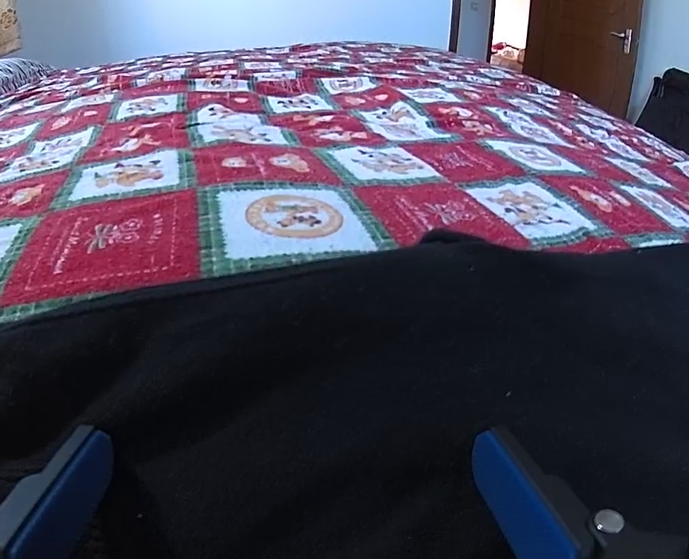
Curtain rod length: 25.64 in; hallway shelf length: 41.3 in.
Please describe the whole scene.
A bed with a red, white and green patchwork-style cover fills much of the view, with a black piece of cloth in front. Behind it are a pale wall and an open doorway with a brown door, and a dark bag-like object is at the right edge. Two blue-padded gripper fingers show at the bottom.
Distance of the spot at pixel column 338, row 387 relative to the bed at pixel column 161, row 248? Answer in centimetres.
11.4 centimetres.
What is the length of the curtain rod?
25.64 in
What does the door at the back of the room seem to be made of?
Brown wood, or something that looks like it
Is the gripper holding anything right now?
No, its jaws are open and nothing is gripped between them, though black fabric lies just beyond them.
